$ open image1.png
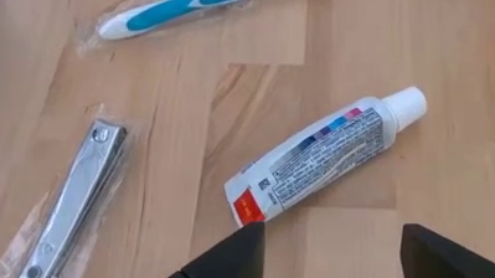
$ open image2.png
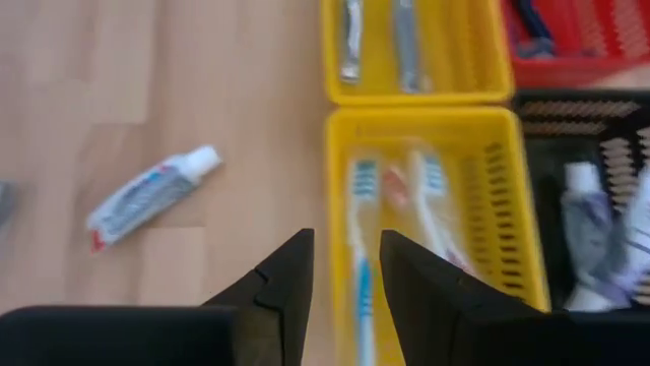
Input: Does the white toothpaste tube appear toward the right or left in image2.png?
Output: Left
